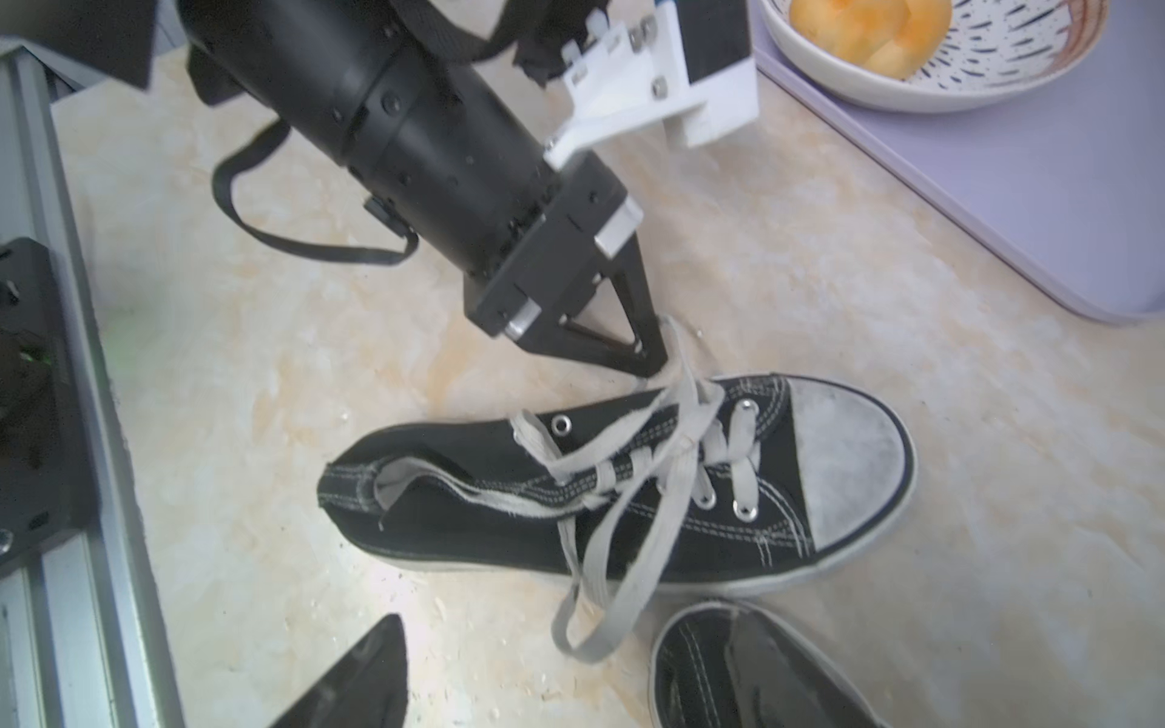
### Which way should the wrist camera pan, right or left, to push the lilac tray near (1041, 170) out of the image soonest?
left

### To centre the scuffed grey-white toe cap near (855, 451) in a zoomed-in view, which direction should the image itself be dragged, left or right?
left

